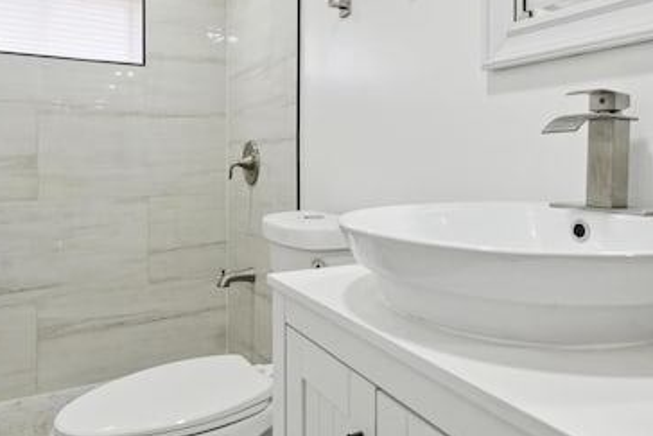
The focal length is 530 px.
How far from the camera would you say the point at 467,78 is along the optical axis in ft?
3.80

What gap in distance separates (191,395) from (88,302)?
1.19 meters

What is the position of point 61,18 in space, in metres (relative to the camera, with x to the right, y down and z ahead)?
(-1.16, -0.89, 2.40)

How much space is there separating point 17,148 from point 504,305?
2.37 meters

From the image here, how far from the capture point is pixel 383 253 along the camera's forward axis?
0.59 meters

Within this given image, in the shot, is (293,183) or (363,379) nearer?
(363,379)

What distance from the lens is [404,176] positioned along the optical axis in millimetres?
1387

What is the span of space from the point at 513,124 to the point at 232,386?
1.08m

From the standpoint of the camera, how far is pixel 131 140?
2.55 meters

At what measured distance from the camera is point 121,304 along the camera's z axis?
2.59 metres

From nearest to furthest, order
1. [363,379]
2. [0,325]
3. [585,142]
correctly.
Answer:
[363,379]
[585,142]
[0,325]

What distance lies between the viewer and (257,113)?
2365 mm

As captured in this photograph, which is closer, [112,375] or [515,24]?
[515,24]

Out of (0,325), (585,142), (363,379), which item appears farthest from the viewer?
(0,325)

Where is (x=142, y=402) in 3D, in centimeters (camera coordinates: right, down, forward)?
(-48, 48, 154)

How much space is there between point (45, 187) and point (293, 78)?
1.21 metres

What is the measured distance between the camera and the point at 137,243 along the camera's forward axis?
2590 millimetres

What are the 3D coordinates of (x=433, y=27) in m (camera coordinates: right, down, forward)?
(0.27, -0.48, 1.26)

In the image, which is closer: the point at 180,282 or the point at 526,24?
the point at 526,24

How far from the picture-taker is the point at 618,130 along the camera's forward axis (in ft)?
2.55

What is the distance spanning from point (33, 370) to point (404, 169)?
6.37 ft

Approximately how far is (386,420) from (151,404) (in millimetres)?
1073

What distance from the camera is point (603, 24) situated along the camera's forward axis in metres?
0.83
